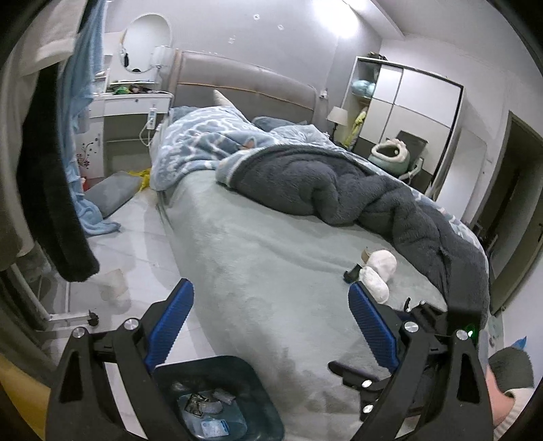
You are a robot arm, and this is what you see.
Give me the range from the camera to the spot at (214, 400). roughly 429 mm
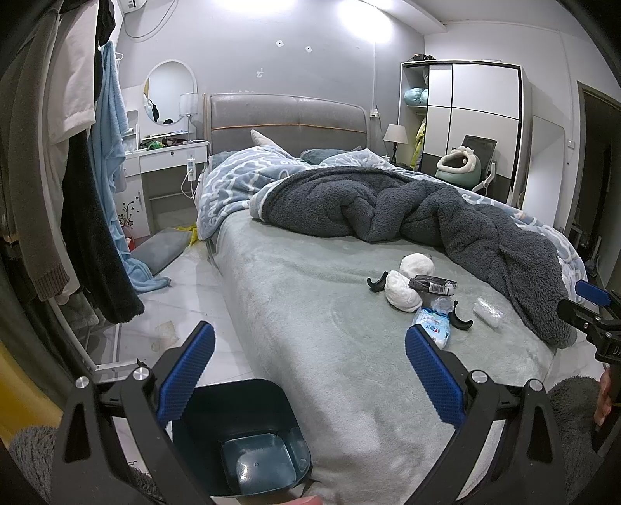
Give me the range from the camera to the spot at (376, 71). roughly 1965 mm
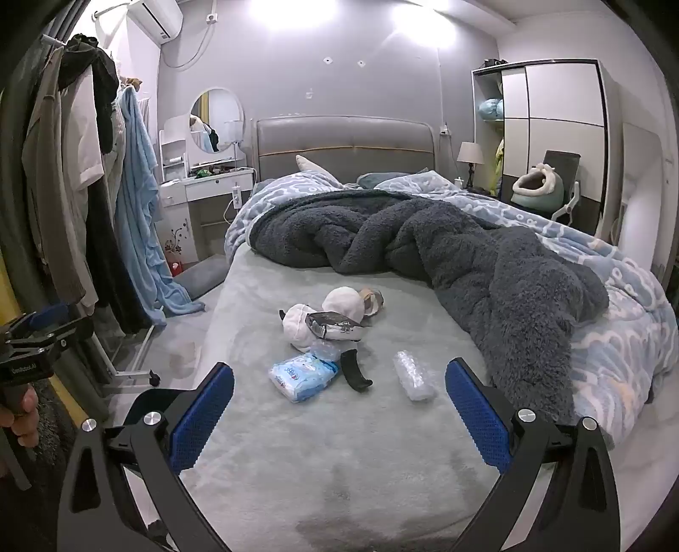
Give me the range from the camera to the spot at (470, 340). roughly 353 mm
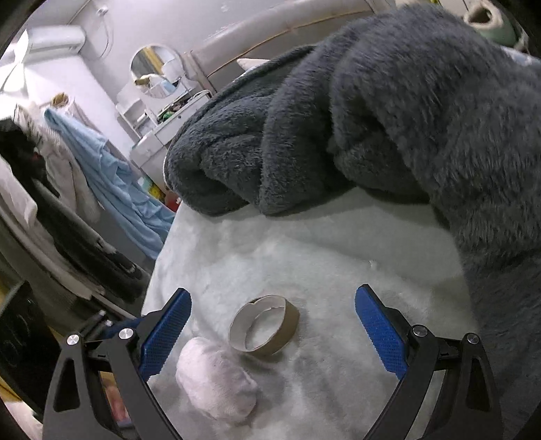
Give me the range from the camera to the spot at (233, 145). roughly 258 mm
